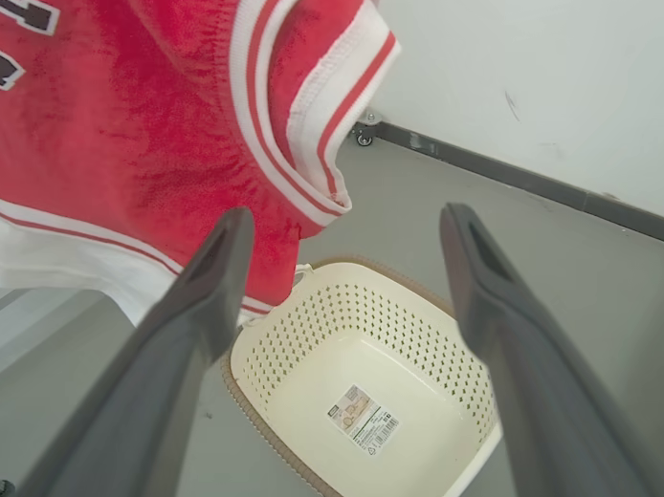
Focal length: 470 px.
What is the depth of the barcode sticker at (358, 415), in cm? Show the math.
Physical size ≈ 8.7 cm
Edge pixels: (339, 399), (388, 441)
Size in the image = √((388 - 339)² + (441 - 399)²) = 65 px
Depth = focal length · physical size / size in the image = 470 · 8.7 / 65 = 62.9 cm
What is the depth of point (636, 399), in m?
0.639
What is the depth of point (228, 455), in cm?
66.6
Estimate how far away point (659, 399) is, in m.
0.639
